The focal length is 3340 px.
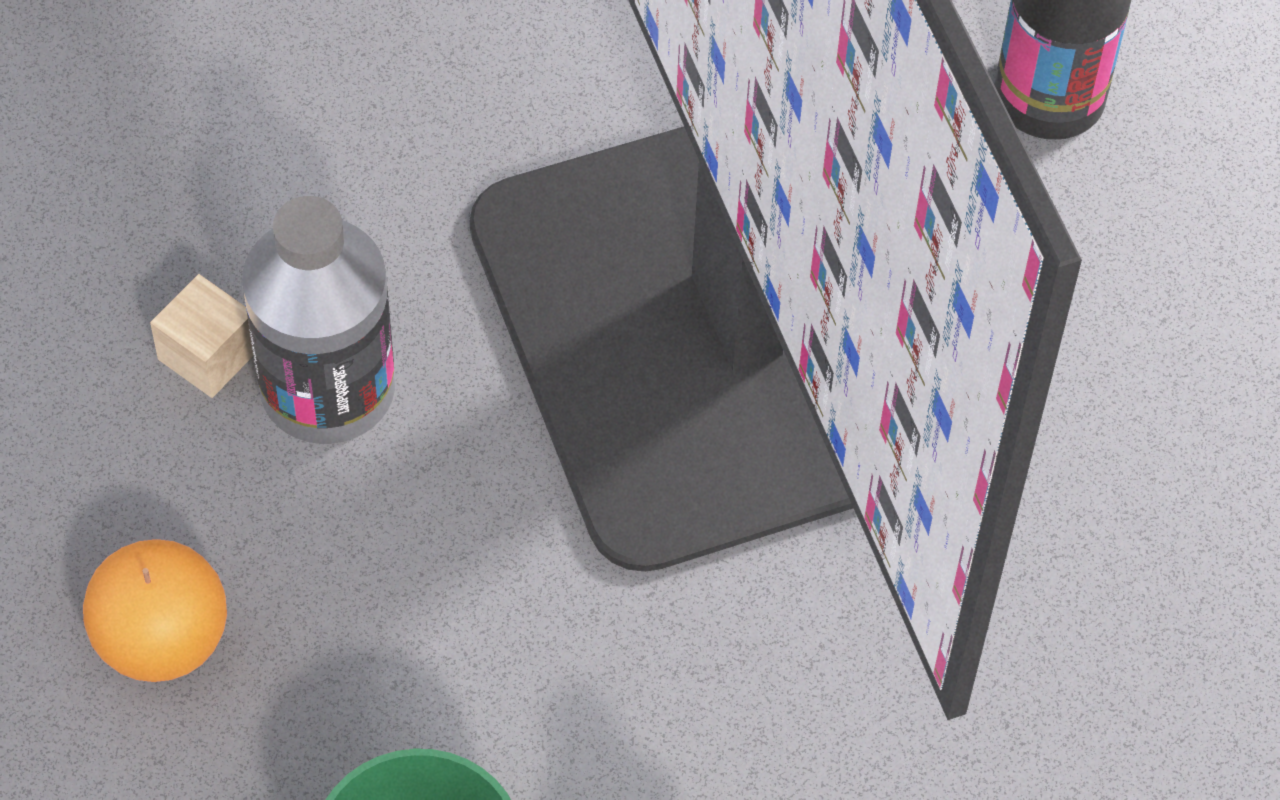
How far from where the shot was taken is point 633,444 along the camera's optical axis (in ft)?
5.041

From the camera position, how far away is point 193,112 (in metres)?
1.634

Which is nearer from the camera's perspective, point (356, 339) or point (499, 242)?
point (356, 339)

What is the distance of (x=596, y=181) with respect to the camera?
5.273 feet

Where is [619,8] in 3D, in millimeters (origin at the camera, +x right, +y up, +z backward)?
(-10, 196, -1670)

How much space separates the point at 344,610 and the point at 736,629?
17.7cm

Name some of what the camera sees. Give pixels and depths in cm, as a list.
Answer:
- block (203,335): 153.3 cm

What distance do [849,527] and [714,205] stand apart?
0.532ft

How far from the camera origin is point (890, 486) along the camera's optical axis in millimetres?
1300

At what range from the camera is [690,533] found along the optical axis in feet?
4.969

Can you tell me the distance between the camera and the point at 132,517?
1.524m

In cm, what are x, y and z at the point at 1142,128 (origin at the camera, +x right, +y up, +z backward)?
(24.7, 13.3, -164.1)

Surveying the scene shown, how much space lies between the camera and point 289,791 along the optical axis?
1459 mm

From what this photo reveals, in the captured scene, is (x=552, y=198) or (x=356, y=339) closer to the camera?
(x=356, y=339)

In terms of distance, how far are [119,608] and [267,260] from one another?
0.164 m

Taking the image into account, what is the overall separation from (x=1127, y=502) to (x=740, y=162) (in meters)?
0.282

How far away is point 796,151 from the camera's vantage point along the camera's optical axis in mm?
1287
